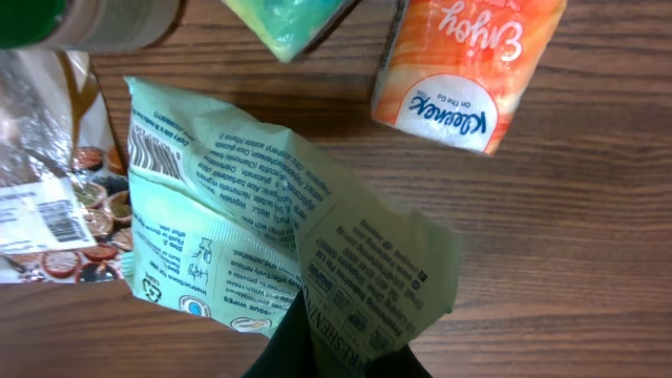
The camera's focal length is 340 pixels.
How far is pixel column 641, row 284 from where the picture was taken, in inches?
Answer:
6.9 in.
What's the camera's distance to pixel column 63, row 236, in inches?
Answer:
7.0 in.
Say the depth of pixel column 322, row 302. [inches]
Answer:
2.9 in.
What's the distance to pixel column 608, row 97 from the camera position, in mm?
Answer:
145 mm.
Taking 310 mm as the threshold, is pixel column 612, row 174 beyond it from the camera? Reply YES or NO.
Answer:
NO.
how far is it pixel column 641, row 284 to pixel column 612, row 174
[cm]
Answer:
6.6 cm.
